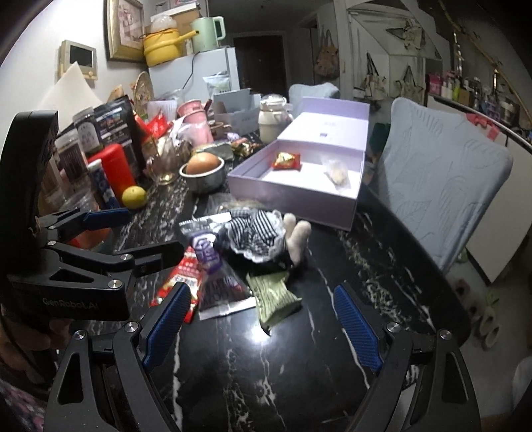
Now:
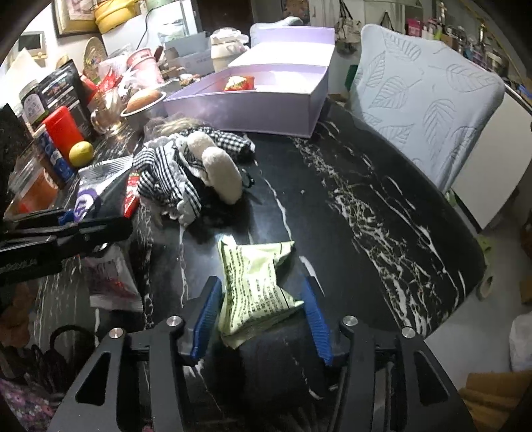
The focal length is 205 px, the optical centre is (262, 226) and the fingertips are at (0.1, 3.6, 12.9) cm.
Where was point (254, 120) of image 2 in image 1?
[308, 210]
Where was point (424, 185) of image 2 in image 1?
[431, 271]
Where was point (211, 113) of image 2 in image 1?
[271, 198]
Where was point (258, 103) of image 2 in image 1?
[313, 198]
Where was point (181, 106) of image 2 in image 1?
[245, 184]
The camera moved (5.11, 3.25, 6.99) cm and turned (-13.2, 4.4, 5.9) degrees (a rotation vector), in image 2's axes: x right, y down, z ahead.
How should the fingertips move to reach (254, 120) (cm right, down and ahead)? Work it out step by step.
Same point in image 1: (308, 210)
Lens distortion: too large to triangulate
Depth by eye ≈ 23.3 cm
Right of the camera ≈ -0.9 cm
Down from the camera ≈ -13.4 cm
Offset = (right, down, depth) − fingertips = (-0.9, -13.4, 23.3) − (0.1, 3.6, 12.9) = (-1.0, -17.0, 10.4) cm
If I closed now, would that point be between the fingertips? no
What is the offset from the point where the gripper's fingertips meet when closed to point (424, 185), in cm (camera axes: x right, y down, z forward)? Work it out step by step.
Same point in image 1: (431, 271)
Lens distortion: too large to triangulate
Depth by eye ≈ 17.0 cm
Right of the camera ≈ 17.8 cm
Down from the camera ≈ -4.6 cm
Offset = (right, down, depth) − fingertips = (17.8, -4.6, 17.0) − (0.1, 3.6, 12.9) = (17.7, -8.2, 4.1) cm
If I closed now, would that point be between the fingertips? no
